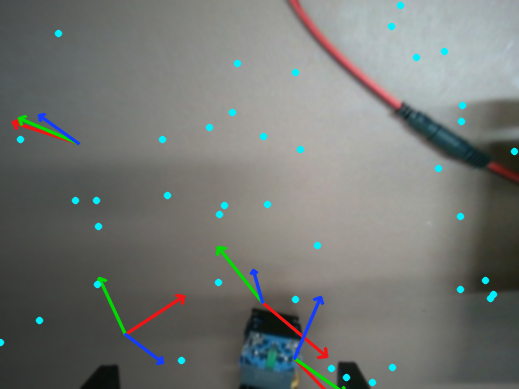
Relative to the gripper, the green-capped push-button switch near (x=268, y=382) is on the right.
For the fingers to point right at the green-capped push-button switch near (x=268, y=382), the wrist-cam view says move down.
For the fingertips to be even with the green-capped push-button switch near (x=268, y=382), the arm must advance 58 millimetres.
